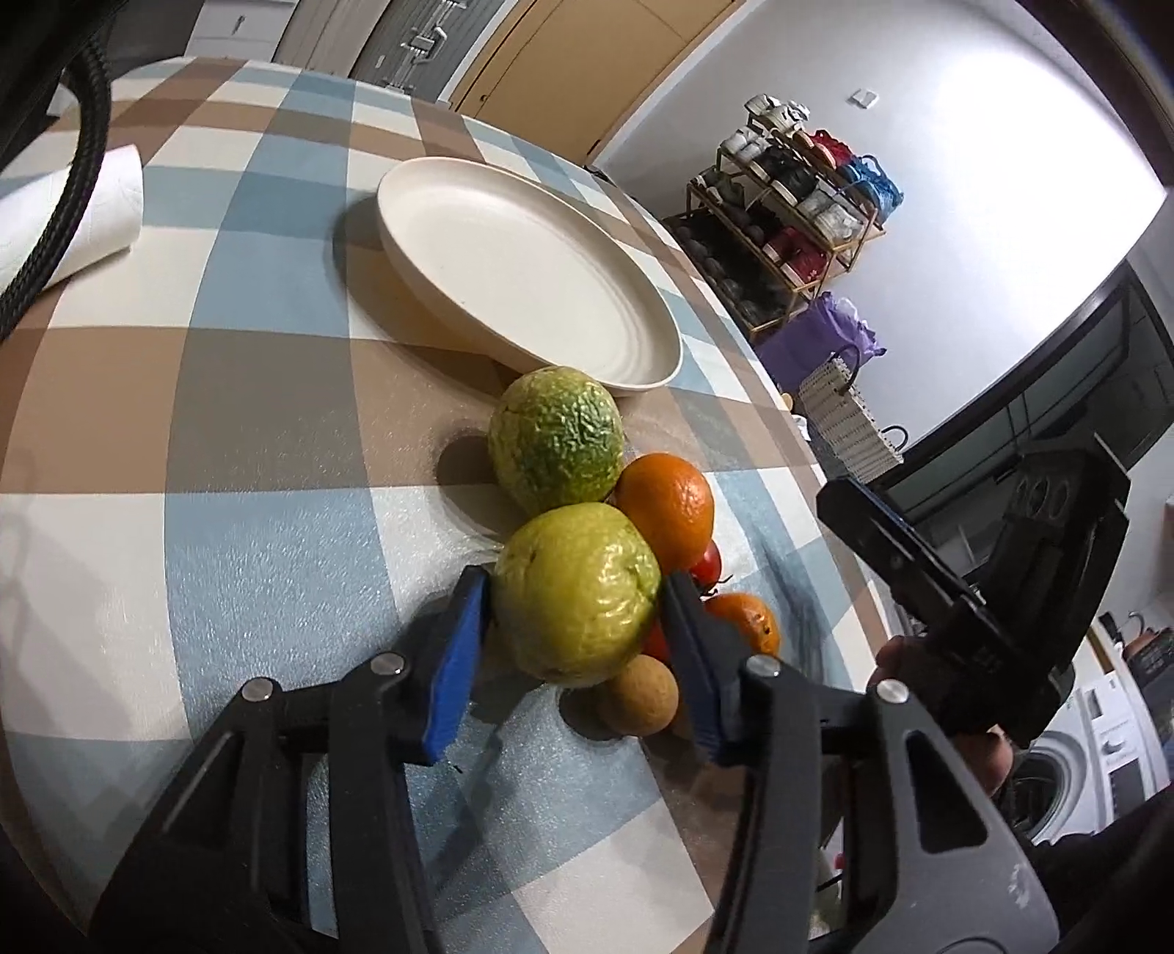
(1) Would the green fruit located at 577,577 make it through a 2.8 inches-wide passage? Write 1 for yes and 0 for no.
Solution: 1
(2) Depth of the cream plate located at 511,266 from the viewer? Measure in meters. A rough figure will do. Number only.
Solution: 0.24
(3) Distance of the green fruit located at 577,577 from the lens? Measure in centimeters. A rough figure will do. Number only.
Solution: 10
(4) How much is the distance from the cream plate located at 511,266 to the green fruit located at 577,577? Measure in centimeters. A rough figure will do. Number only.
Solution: 20
